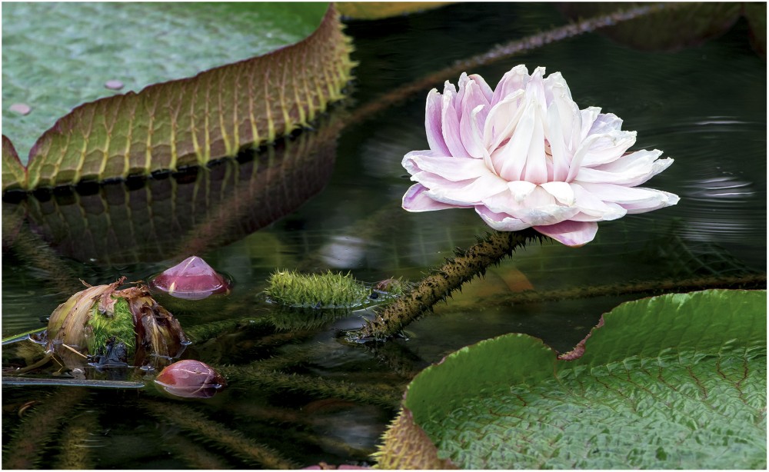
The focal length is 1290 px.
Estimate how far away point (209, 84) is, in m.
1.94
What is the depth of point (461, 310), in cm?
144.9
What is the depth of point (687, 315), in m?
1.26
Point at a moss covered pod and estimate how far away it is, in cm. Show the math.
Pixel: (114, 328)
Endpoints: (48, 327), (183, 331)
Size in pixels = sqrt((183 - 48)^2 + (331 - 327)^2) = 135 px
True size ≈ 14.0 cm
Depth = focal length * true size / size in pixels = 1290 * 14.0 / 135 = 133.8 cm
